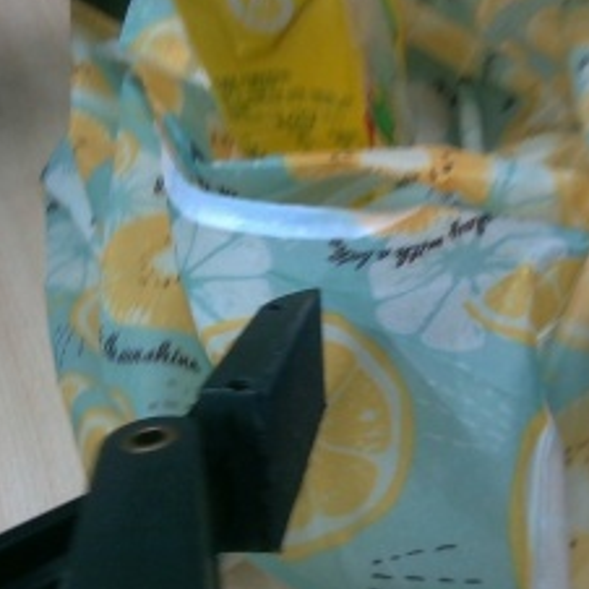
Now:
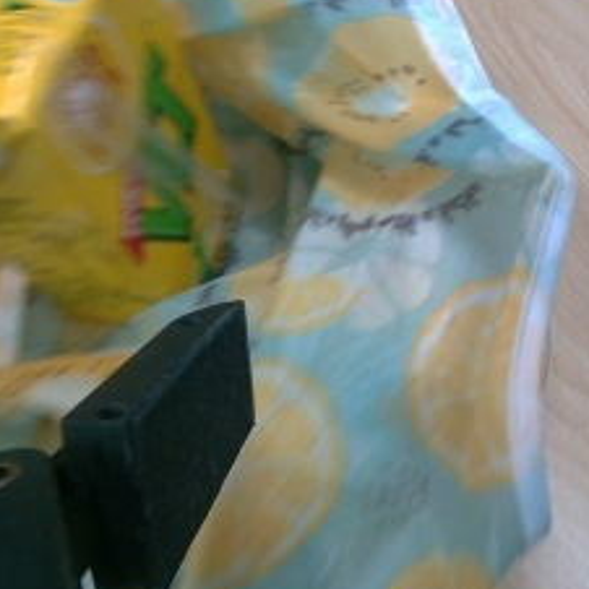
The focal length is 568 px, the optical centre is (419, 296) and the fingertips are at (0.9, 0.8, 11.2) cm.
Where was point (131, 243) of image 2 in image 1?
[368, 125]
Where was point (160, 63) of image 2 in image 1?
out of view
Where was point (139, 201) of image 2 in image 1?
[370, 88]
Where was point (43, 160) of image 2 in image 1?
[327, 16]
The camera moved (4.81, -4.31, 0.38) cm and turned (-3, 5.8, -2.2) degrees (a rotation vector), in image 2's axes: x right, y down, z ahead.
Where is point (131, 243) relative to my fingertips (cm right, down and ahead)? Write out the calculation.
Match in image 1: (368, 125)
Lens distortion: small
Corrected for the turn = (368, 125) rotated by (3, -5.8, 2.2) degrees = (315, 86)
Parallax in x = 315 - 131 = 184 px
Pixels from centre = 315 - 419 = -104 px
Depth = (focal length * move right - pixels from centre * move ahead) / parallax = (568 * 4.81 - (-104) * 0.38) / 184 = (2732.08 - (-39.52)) / 184 = 2771.6 / 184 = 15.1 cm
Right of the camera = (x - centre x) * depth / focal length = (131 - 419) * 15.1 / 568 = -7.7 cm
Down from the camera = (y - centre y) * depth / focal length = (243 - 296) * 15.1 / 568 = -1.4 cm
From the fingertips = (right, down, depth) - fingertips = (-7.7, -1.4, 15.1) - (0.9, 0.8, 11.2) = (-8.6, -2.2, 3.9) cm
If I closed now, would that point be between the fingertips? no
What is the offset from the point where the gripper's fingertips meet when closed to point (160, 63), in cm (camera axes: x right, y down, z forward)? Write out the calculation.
Match in image 1: out of view, so can't triangulate
Estimated depth ≈ 15.6 cm
Right of the camera = (x - centre x) * depth / focal length = (160 - 419) * 15.6 / 568 = -7.1 cm
Down from the camera = (y - centre y) * depth / focal length = (63 - 296) * 15.6 / 568 = -6.4 cm
From the fingertips = (right, down, depth) - fingertips = (-7.1, -6.4, 15.6) - (0.9, 0.8, 11.2) = (-8.0, -7.2, 4.4) cm
If I closed now, would that point be between the fingertips? no
